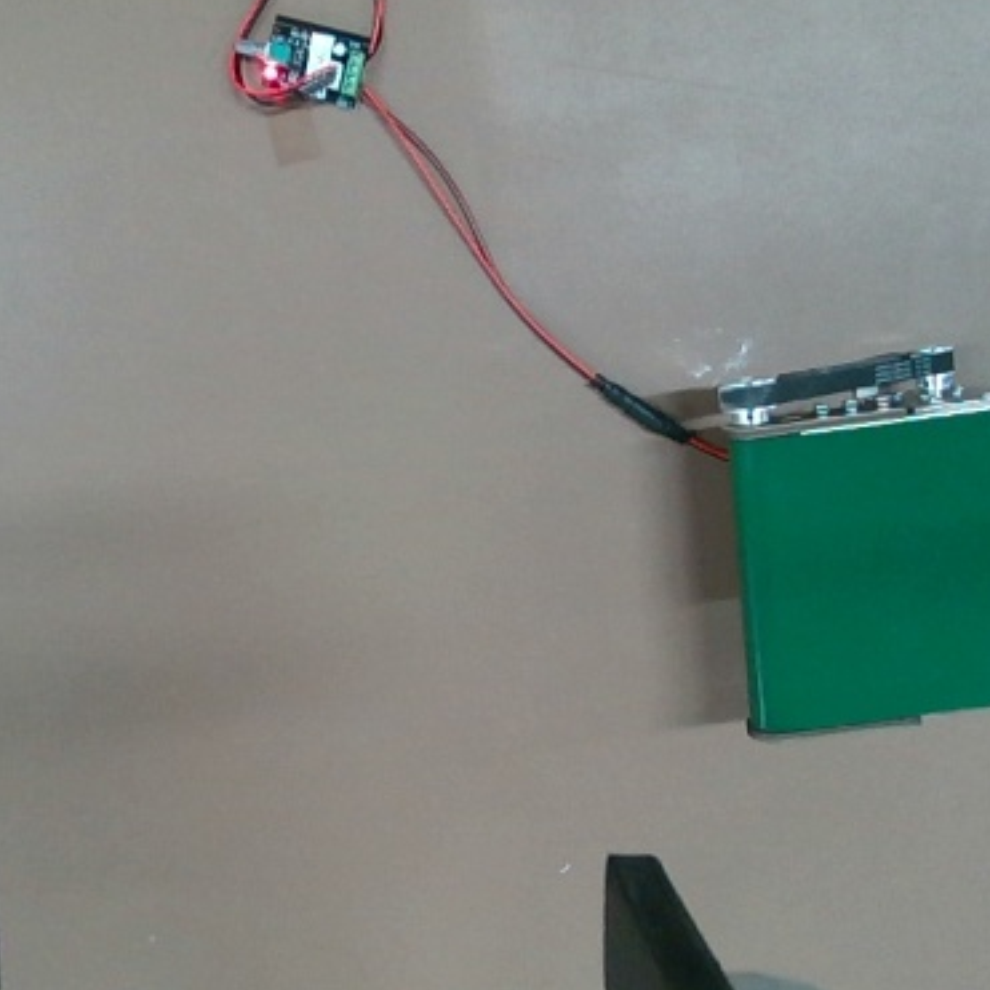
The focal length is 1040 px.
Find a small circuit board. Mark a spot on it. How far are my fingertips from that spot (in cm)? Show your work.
Where the fingertips would meet: pixel (306, 882), depth ≈ 16.4 cm
Small circuit board: pixel (300, 52), depth ≈ 51.2 cm
Forward = object depth - fingertip depth = 51.2 - 16.4 = 34.8 cm
Right of the fingertips ≈ -2.5 cm
Down from the fingertips ≈ -28.1 cm
Total distance = √(forward² + right² + down²) = √(34.8² + (-2.5)² + (-28.1)²) = 44.8 cm
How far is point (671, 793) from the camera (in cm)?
59.2
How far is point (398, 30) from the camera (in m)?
0.520
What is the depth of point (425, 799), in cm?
59.7
